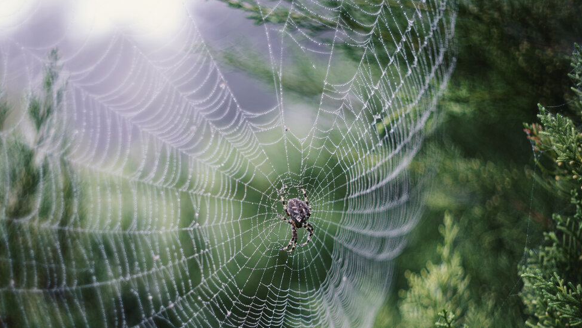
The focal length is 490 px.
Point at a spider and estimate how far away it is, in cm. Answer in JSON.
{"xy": [296, 217], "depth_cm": 21.7}
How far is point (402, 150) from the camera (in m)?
0.167
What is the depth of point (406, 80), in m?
0.151
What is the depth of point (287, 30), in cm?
15.4
